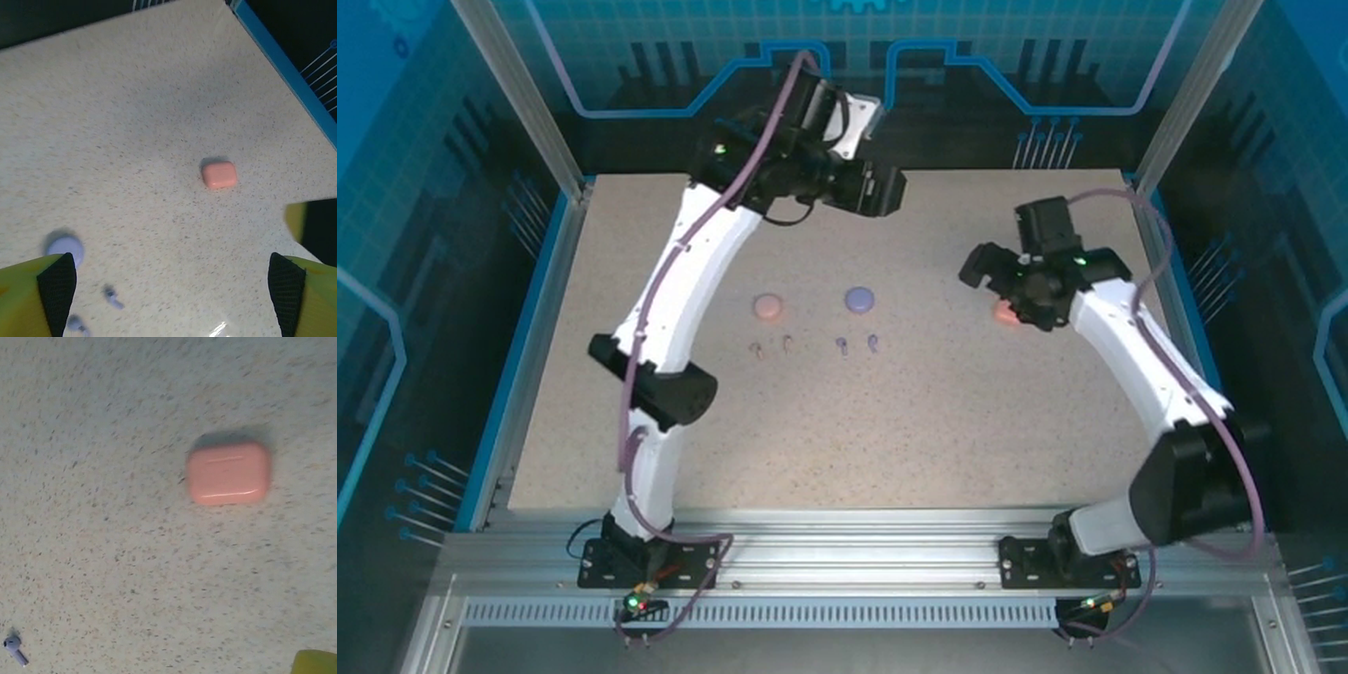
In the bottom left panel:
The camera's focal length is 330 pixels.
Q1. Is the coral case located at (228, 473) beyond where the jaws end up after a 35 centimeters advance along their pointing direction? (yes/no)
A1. No.

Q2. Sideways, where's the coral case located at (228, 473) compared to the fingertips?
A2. 7.5 centimeters to the right.

